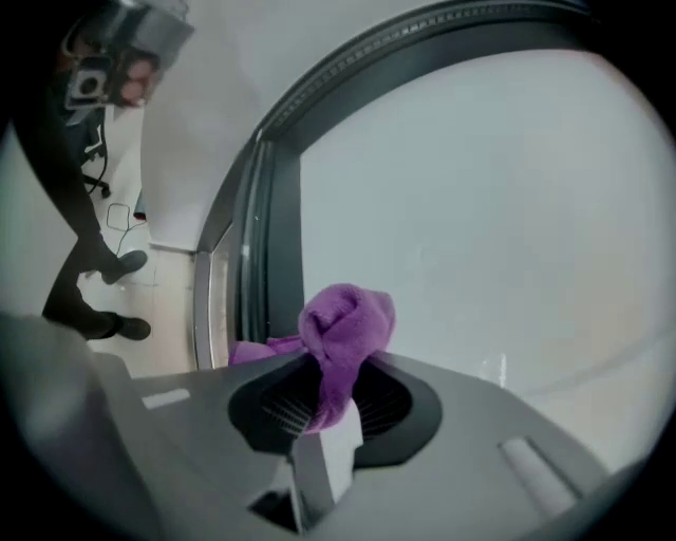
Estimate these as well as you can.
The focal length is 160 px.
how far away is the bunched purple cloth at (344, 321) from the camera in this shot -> 0.084 m.
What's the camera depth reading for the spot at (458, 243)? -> 0.123 m.
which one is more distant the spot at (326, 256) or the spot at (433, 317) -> The spot at (326, 256).
